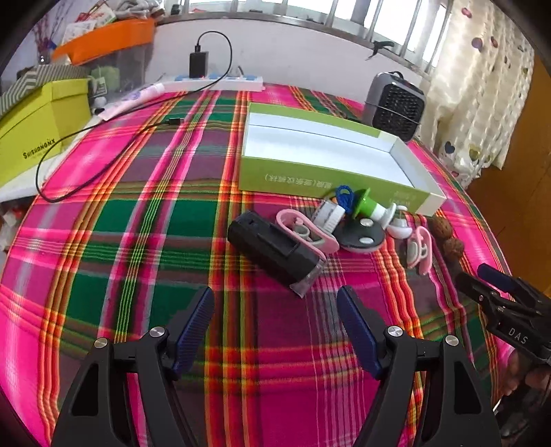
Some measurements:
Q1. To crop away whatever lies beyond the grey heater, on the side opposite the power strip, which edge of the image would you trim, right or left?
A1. Right

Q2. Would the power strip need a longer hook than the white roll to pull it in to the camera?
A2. Yes

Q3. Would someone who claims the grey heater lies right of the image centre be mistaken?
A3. No

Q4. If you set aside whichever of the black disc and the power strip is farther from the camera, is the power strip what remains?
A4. No

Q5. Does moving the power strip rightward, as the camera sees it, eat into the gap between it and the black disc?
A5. Yes

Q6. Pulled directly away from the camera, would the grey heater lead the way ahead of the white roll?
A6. Yes

